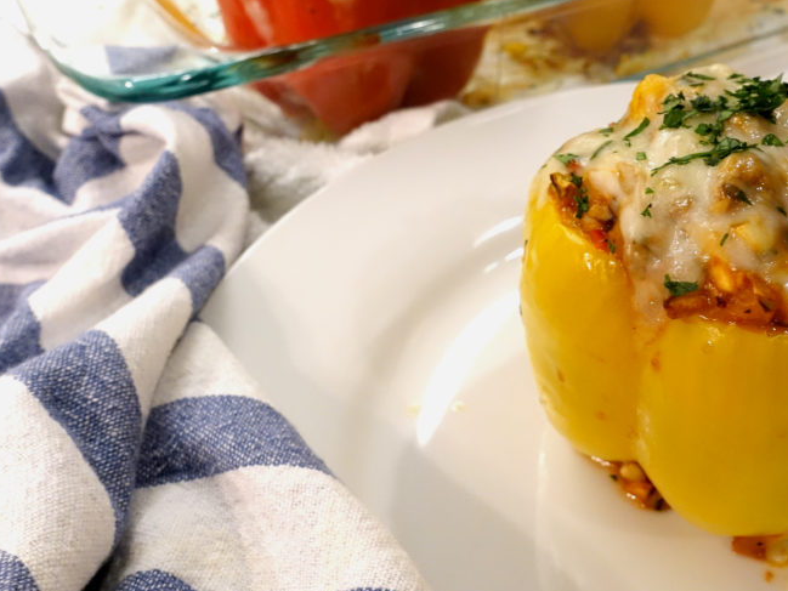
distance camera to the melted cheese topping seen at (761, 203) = 27 centimeters
